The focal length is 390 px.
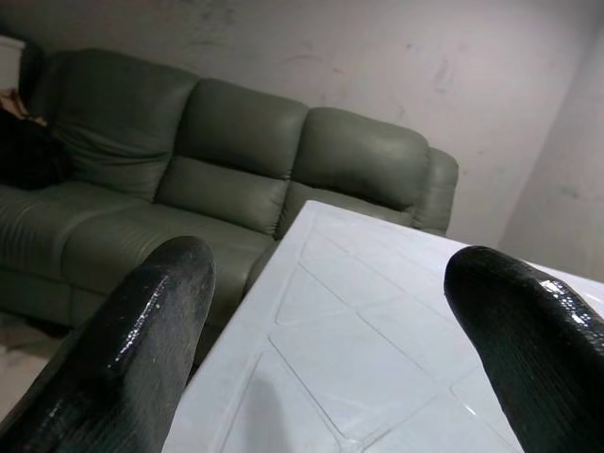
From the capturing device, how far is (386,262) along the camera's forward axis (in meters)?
0.574

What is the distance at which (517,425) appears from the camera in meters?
0.075

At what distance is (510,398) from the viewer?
0.077 metres

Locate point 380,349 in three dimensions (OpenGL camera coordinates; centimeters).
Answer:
(6.6, -10.9, -33.5)

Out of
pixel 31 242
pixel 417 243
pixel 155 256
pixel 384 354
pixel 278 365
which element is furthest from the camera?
pixel 31 242

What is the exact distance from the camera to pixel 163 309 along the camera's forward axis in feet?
0.224

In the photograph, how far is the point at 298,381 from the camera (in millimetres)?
264

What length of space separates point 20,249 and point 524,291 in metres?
1.255

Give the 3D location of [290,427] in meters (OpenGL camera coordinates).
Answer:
(-0.009, -0.118, -0.224)

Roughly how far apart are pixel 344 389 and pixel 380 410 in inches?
1.08

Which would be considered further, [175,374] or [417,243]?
[417,243]

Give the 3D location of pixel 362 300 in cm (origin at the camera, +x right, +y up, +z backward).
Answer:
(6.3, -8.3, -42.4)

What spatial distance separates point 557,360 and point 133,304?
73 mm

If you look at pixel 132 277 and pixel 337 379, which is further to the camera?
pixel 337 379

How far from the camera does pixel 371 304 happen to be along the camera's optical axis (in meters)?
0.418

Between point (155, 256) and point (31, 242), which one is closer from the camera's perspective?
point (155, 256)

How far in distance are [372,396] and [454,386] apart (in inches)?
3.33

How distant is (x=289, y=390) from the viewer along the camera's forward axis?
253mm

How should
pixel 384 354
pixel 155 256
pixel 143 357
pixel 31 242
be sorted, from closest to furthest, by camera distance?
pixel 143 357
pixel 155 256
pixel 384 354
pixel 31 242

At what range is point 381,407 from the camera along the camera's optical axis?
0.262 meters

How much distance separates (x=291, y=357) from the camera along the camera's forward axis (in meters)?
0.289

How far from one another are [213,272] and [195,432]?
143 mm
